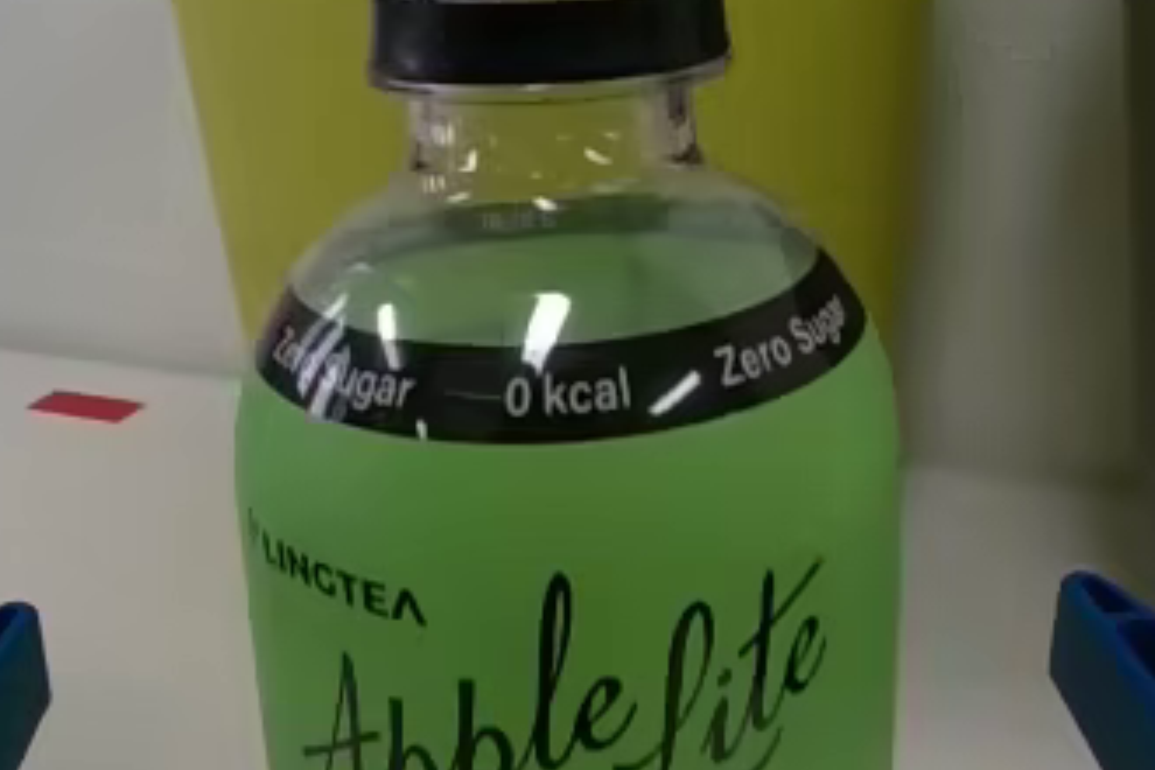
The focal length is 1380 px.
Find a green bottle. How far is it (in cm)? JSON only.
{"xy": [572, 533], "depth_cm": 10.2}
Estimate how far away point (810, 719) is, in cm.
11.2
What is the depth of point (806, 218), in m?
0.291
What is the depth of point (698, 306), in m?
0.107
